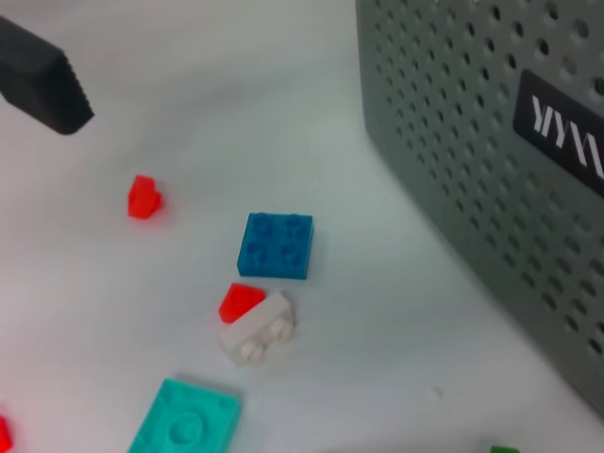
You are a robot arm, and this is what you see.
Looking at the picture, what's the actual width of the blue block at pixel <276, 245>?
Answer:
Approximately 31 mm.
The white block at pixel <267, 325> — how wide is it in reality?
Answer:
Approximately 16 mm.
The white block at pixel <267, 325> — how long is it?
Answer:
Approximately 32 mm.
